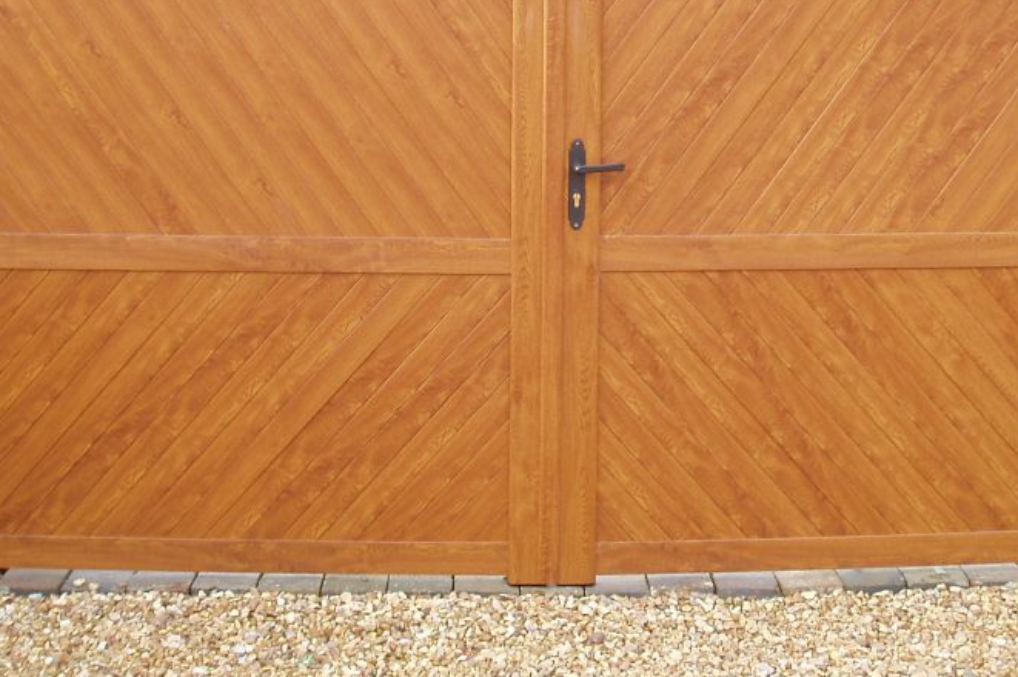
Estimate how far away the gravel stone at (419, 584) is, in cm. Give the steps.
Edges: (387, 585), (452, 585)
Actual span ≈ 20.2 cm
Span in the image = 452 - 387 = 65 px
Focal length ≈ 1200 px
Depth = focal length * actual span / span in the image = 1200 * 20.2 / 65 = 372.9 cm
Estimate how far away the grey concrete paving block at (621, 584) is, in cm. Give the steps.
Edges: (592, 585), (648, 585)
Actual span ≈ 17.3 cm
Span in the image = 648 - 592 = 56 px
Depth = focal length * actual span / span in the image = 1200 * 17.3 / 56 = 370.7 cm
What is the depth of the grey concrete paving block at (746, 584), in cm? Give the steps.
Edges: (714, 586), (779, 584)
Actual span ≈ 20.0 cm
Span in the image = sqrt((779 - 714)^2 + (586 - 584)^2) = 65 px
Depth = focal length * actual span / span in the image = 1200 * 20.0 / 65 = 369.2 cm
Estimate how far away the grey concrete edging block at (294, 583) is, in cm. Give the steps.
Edges: (259, 583), (322, 584)
Actual span ≈ 19.4 cm
Span in the image = sqrt((322 - 259)^2 + (584 - 583)^2) = 63 px
Depth = focal length * actual span / span in the image = 1200 * 19.4 / 63 = 369.5 cm
